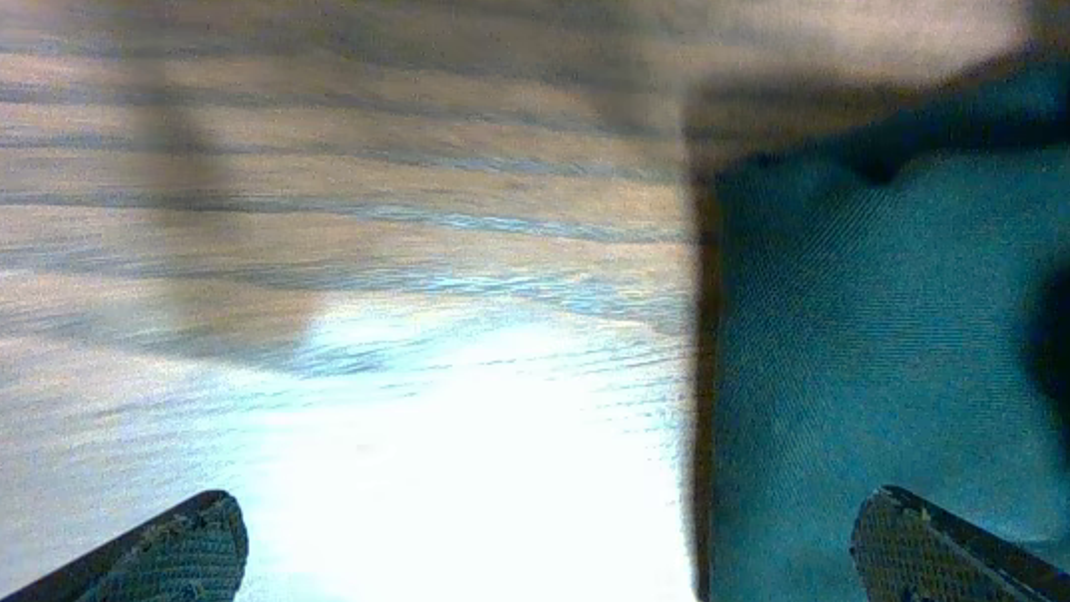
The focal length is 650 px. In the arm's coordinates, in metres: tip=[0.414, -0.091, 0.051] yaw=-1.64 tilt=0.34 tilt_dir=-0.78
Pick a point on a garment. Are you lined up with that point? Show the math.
Garment: at (949, 333)
Spot straight below the gripper: (491, 383)
Error right in the picture ≈ 0.103 m
Error up in the picture ≈ 0.013 m
Picture right, in the arm's axes = (cos(yaw), sin(yaw)) = (cos(-1.64), sin(-1.64)) = (-0.069, -0.998)
Picture up, in the arm's axes = (-sin(yaw), cos(yaw)) = (0.998, -0.069)
Move = error right × picture right + error up × picture up = 0.103 × (-0.069, -0.998) + 0.013 × (0.998, -0.069) = (0.006, -0.104) m
New position = tip + move = (0.414, -0.091) + (0.006, -0.104) = (0.420, -0.195) m
Distance to move = √(0.006² + (-0.104)²) = 0.104 m
Lined up (within 0.02 m)? 0.104 ≥ 0.02, so no
